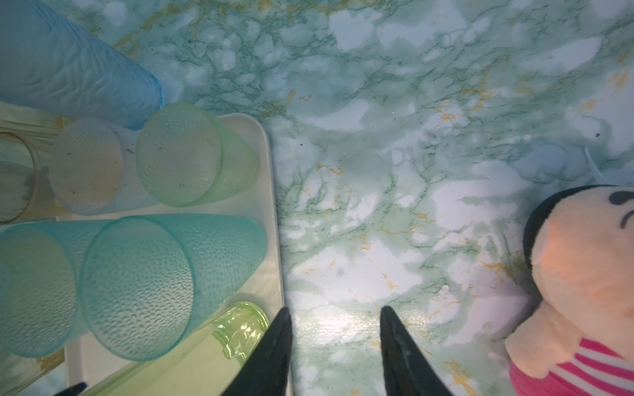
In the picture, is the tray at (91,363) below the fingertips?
yes
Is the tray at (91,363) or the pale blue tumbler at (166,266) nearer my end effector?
the pale blue tumbler
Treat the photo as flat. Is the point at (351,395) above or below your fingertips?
below
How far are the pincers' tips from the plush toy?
18 cm
